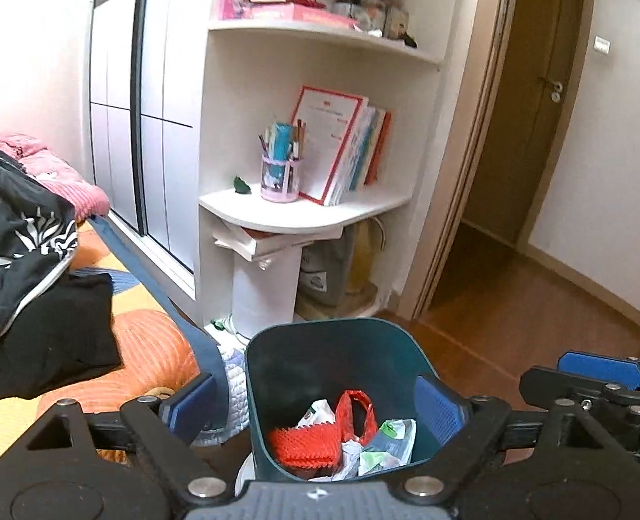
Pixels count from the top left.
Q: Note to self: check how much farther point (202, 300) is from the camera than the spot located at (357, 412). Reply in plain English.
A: From the viewpoint, point (202, 300) is farther than the spot located at (357, 412) by approximately 46.8 cm.
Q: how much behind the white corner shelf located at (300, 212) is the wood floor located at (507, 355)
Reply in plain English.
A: The additional distance from the camera to the wood floor located at (507, 355), beyond the white corner shelf located at (300, 212), is 31.6 cm.
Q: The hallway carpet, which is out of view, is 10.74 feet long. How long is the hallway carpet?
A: 10.74 feet
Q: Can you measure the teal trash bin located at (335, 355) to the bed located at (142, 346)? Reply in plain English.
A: From the teal trash bin located at (335, 355) to the bed located at (142, 346) it is 28.3 cm.
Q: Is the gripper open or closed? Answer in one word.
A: Open
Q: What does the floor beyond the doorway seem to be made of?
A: It seems to be made of reddish-brown wood or a wood-look laminate.
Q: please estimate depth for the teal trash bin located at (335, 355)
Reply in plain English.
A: The photo places the teal trash bin located at (335, 355) at a depth of 53.3 cm.
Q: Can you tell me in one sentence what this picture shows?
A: A gripper is held near a dark teal bin with some red and white items in it, in a bedroom with a bed, a wardrobe, and white corner shelves holding books and pens.
